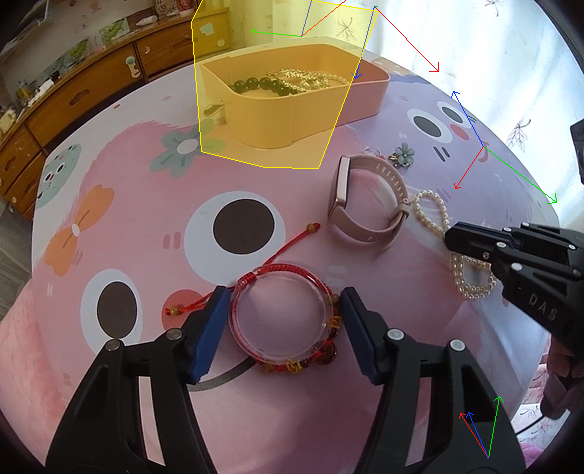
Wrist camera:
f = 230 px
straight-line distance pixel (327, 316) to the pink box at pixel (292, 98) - 14.9cm
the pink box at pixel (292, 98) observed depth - 14.5cm
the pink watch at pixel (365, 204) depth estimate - 15.9cm
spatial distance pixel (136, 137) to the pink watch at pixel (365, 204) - 25.0cm
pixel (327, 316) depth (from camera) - 12.1cm
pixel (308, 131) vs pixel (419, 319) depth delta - 6.7cm
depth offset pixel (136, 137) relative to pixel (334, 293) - 7.1cm
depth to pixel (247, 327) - 11.9cm
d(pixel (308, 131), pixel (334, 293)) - 13.9cm
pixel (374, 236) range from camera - 13.3cm
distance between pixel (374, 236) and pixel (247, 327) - 9.4cm
